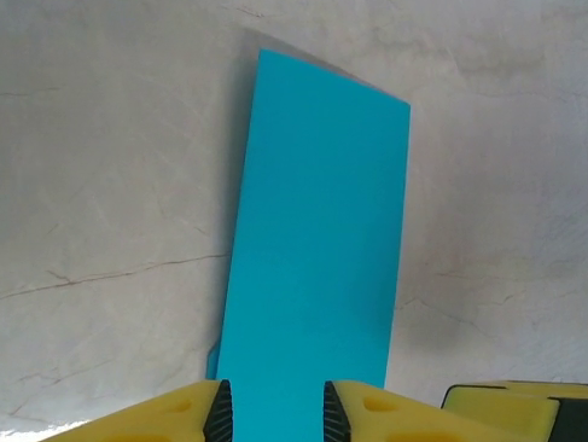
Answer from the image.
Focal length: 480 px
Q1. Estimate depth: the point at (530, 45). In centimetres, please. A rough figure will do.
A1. 28 centimeters

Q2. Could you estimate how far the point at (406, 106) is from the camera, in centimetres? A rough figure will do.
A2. 22 centimeters

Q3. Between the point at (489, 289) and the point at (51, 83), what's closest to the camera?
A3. the point at (51, 83)

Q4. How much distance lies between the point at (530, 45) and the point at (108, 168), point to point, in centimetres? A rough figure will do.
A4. 26 centimeters

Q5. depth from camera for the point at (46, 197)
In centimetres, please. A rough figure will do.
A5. 13 centimeters

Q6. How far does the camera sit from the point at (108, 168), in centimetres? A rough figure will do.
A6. 14 centimeters

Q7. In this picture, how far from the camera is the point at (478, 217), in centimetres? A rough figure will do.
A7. 27 centimeters

